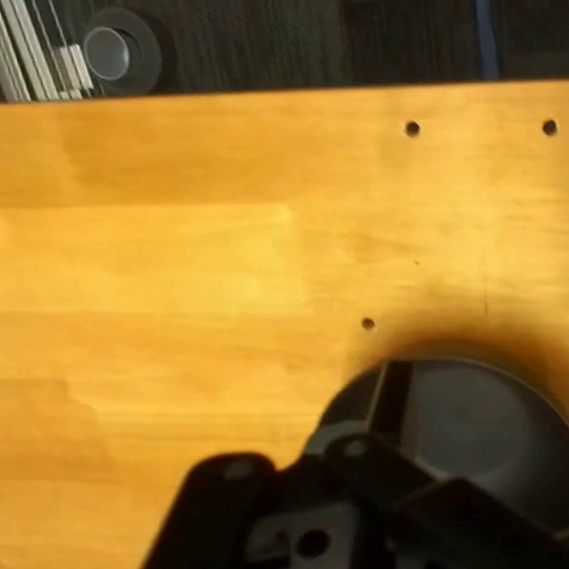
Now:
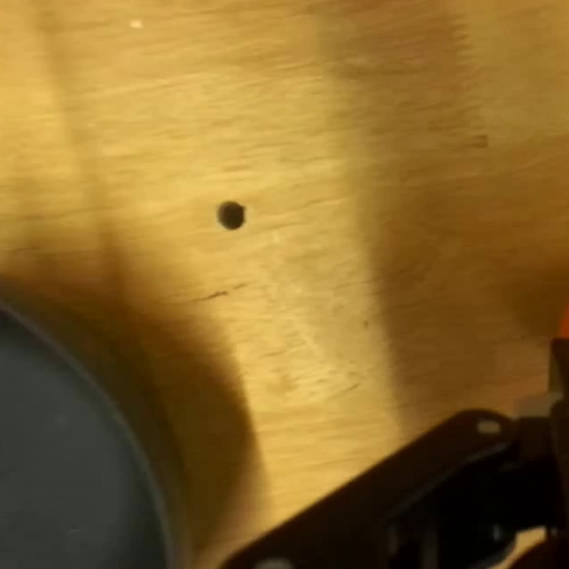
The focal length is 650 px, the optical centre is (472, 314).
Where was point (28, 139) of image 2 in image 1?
[518, 278]
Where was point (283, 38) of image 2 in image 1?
out of view
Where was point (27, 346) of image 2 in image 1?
[496, 373]
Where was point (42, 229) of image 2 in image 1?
[513, 320]
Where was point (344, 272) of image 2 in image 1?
out of view
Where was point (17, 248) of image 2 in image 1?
[499, 326]
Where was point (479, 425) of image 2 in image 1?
on the gripper
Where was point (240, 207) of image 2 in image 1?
out of view
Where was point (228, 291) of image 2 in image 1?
out of view
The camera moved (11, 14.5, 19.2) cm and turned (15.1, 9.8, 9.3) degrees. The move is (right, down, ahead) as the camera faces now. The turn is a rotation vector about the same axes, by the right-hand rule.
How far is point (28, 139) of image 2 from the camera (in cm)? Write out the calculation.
Match in image 1: (518, 278)
Lens distortion: small
Without the rotation = (518, 278) rotated by (-15.1, -9.8, -9.3) degrees = (414, 453)
Shift in x = 414 - 28 = 386 px
Pixels from centre = 414 - 472 = -58 px
Depth = (focal length * move right - pixels from centre * move ahead) / shift = (650 * 11 - (-58) * 19.2) / 386 = (7150 - (-1113.6)) / 386 = 8263.6 / 386 = 21.4 cm
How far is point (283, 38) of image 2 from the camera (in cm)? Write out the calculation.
Match in image 1: out of view, so can't triangulate
Depth by eye ~ 21.4 cm
